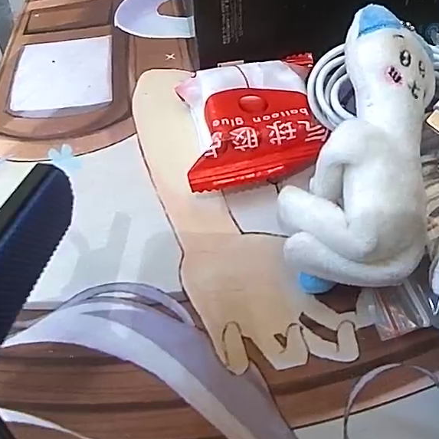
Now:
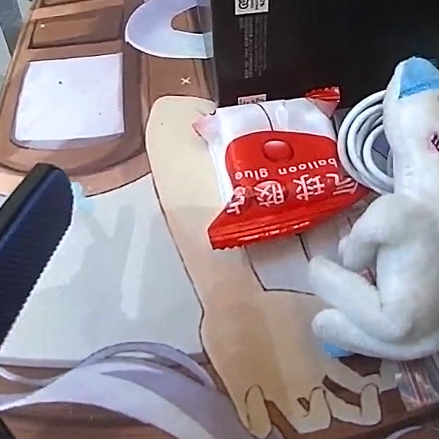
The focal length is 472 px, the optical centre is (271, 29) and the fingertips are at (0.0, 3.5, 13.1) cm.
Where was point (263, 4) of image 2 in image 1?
out of view
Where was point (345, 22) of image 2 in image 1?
out of view
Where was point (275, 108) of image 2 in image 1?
[251, 69]
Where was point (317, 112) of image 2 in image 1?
[291, 73]
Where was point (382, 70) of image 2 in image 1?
[345, 22]
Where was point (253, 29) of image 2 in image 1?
out of view
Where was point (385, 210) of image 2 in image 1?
[346, 133]
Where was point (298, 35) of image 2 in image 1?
[272, 3]
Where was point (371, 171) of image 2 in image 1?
[338, 112]
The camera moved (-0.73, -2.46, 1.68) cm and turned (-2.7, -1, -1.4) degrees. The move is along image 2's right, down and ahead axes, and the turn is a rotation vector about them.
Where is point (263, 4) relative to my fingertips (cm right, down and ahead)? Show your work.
Same point in image 1: out of view, so can't triangulate
Depth by eye ≈ 17.9 cm
Right of the camera = (x − centre x) × depth / focal length = (263 − 271) × 17.9 / 472 = -0.3 cm
Down from the camera = (y − centre y) × depth / focal length = (4 − 29) × 17.9 / 472 = -0.9 cm
From the fingertips = (right, down, depth) − fingertips = (-0.3, -0.9, 17.9) − (0.0, 3.5, 13.1) = (-0.3, -4.4, 4.8) cm
If I closed now, would that point be between the fingertips? no
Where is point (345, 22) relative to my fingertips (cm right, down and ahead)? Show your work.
Same point in image 1: out of view, so can't triangulate
Depth by eye ≈ 19.2 cm
Right of the camera = (x − centre x) × depth / focal length = (345 − 271) × 19.2 / 472 = 3.0 cm
Down from the camera = (y − centre y) × depth / focal length = (22 − 29) × 19.2 / 472 = -0.3 cm
From the fingertips = (right, down, depth) − fingertips = (3.0, -0.3, 19.2) − (0.0, 3.5, 13.1) = (3.0, -3.8, 6.1) cm
If I closed now, would that point be between the fingertips? no
